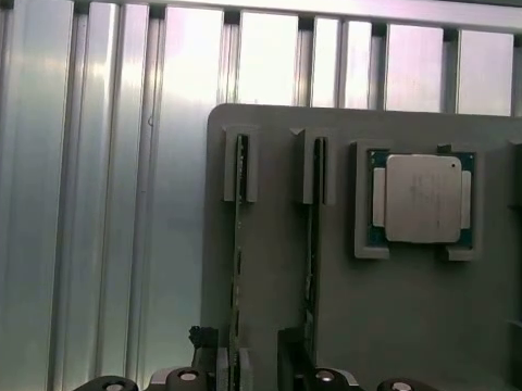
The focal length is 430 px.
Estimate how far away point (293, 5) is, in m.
0.23
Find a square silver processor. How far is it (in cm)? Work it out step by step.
Location: (422, 183)
Endpoints: (423, 154), (423, 242)
Apparent size = 242 - 154 = 88 px
Physical size ≈ 4.3 cm
Depth = focal length · physical size / apparent size = 430 · 4.3 / 88 = 21.0 cm
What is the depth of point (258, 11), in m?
0.23
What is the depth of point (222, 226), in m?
0.22
